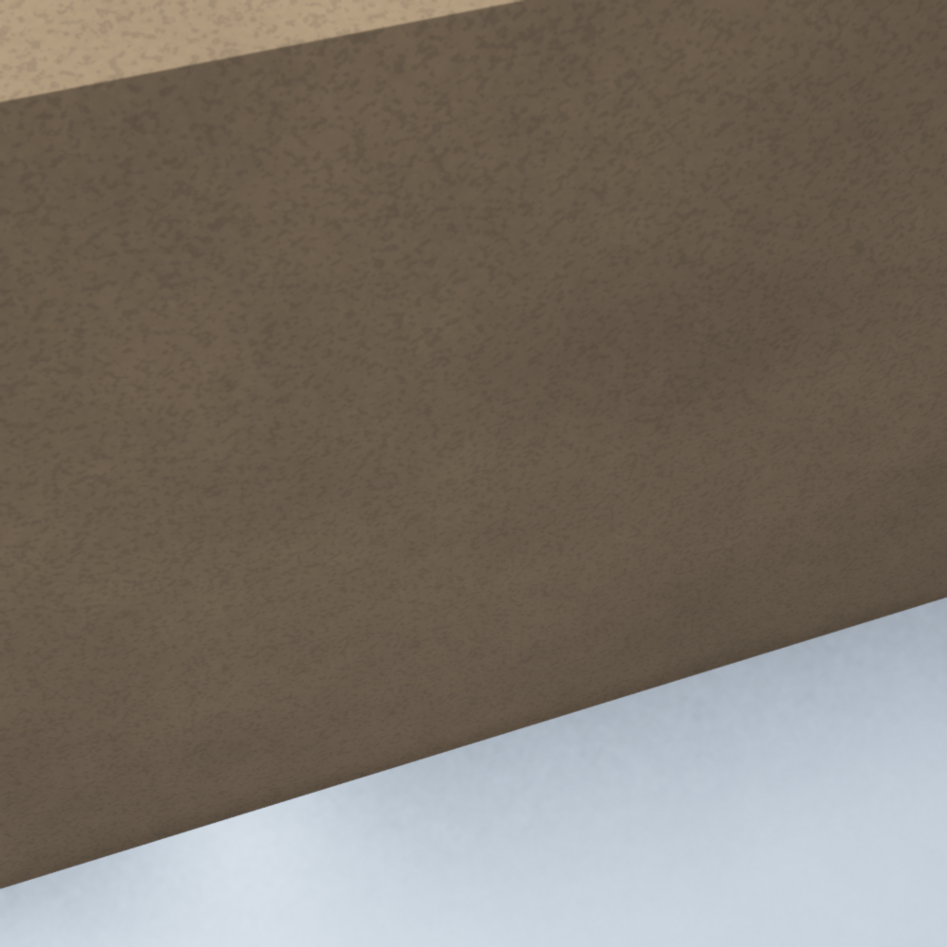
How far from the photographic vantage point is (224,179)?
118mm

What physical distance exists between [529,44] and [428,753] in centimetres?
16.3

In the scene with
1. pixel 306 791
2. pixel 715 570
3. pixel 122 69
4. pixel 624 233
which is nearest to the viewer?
pixel 122 69

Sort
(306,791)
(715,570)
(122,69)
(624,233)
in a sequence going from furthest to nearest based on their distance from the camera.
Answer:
1. (306,791)
2. (715,570)
3. (624,233)
4. (122,69)

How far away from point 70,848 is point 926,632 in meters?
0.167

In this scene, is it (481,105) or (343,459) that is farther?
(343,459)

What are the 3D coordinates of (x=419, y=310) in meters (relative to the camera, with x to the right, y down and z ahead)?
(-0.006, -0.017, 0.142)

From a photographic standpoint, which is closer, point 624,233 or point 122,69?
point 122,69

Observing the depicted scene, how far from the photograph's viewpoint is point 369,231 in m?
0.129

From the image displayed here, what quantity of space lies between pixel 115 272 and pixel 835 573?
160 millimetres

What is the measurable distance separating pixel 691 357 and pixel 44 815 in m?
0.128

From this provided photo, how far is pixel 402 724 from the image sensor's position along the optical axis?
0.237 meters

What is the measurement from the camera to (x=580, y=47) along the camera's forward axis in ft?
0.390

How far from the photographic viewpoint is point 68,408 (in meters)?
0.137

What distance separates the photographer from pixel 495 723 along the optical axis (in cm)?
25.2

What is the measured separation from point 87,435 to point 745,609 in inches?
5.50

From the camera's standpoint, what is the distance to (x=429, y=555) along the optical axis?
0.188 m

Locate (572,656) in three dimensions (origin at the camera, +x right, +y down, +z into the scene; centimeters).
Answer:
(1.7, 3.2, 23.7)

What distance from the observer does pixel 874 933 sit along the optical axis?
0.241 m

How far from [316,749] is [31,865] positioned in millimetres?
53

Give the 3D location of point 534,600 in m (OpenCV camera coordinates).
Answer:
(0.009, 0.020, 0.212)

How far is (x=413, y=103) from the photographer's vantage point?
11.8 centimetres
